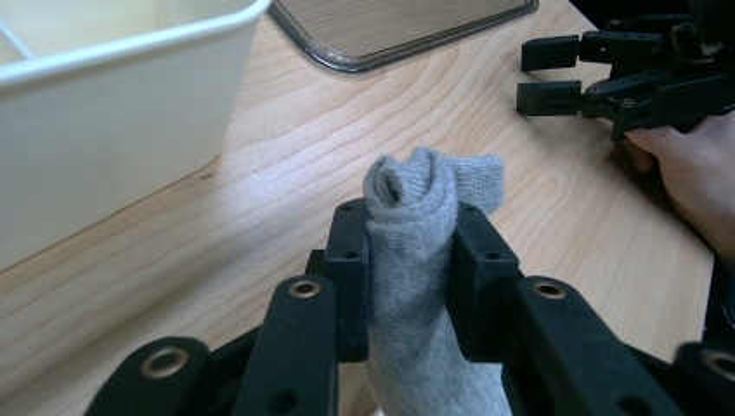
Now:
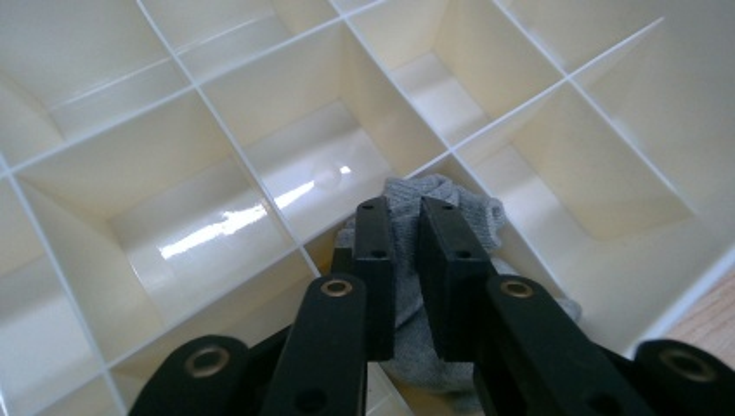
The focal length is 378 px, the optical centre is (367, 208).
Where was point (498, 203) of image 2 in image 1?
moved
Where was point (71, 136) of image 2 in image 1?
out of view
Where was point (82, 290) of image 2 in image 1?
out of view
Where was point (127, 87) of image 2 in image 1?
out of view
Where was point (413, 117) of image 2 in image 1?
out of view
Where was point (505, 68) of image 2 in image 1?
out of view
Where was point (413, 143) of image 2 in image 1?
out of view
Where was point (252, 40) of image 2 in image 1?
out of view
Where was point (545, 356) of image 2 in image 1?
on the gripper
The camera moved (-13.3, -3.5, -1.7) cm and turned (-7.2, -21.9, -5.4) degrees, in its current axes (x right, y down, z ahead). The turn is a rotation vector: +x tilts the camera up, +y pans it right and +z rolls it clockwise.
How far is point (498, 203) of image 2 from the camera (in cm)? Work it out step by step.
In image 1: it moved, so can't triangulate
Estimated depth: about 10.6 cm
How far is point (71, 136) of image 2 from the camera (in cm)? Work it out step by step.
In image 1: out of view, so can't triangulate
Estimated depth: about 16.4 cm
